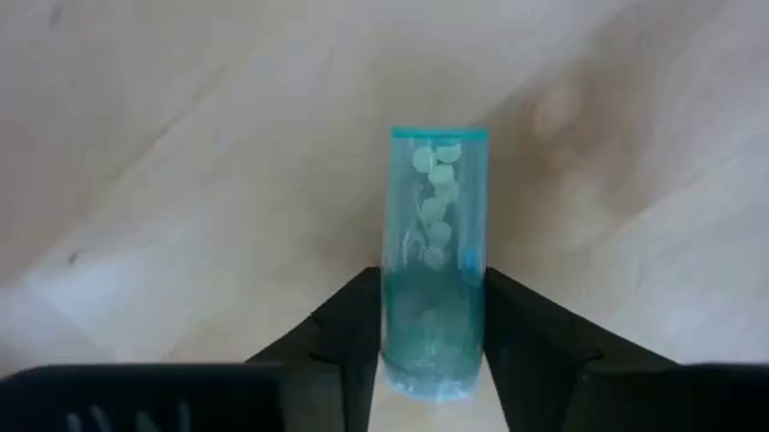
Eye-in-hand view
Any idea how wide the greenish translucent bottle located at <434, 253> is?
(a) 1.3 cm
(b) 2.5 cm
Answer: (b) 2.5 cm
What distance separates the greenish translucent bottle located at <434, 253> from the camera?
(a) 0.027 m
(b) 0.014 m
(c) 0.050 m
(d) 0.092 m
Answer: (d) 0.092 m
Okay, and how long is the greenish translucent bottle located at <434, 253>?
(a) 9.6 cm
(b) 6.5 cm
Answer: (b) 6.5 cm
